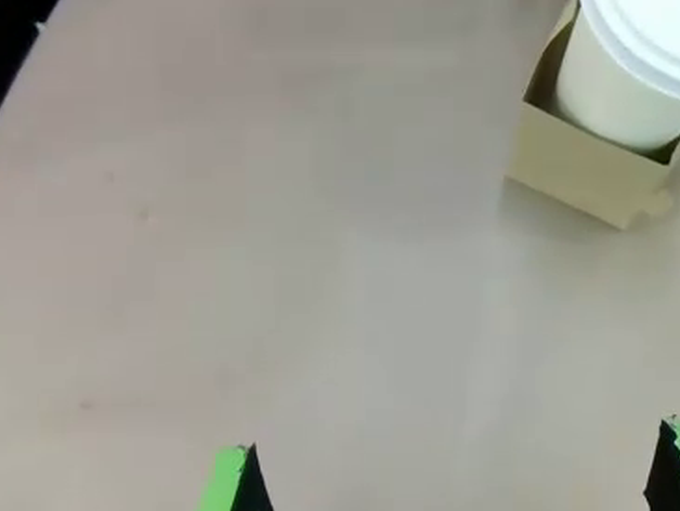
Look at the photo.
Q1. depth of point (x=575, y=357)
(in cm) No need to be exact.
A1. 37 cm.

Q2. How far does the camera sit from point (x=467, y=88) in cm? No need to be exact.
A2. 43 cm.

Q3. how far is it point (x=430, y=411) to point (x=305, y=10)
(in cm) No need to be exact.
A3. 29 cm.

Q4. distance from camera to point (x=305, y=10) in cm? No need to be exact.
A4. 46 cm.

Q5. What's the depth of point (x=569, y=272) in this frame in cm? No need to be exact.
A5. 38 cm.

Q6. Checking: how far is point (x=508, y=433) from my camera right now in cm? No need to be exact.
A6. 36 cm.

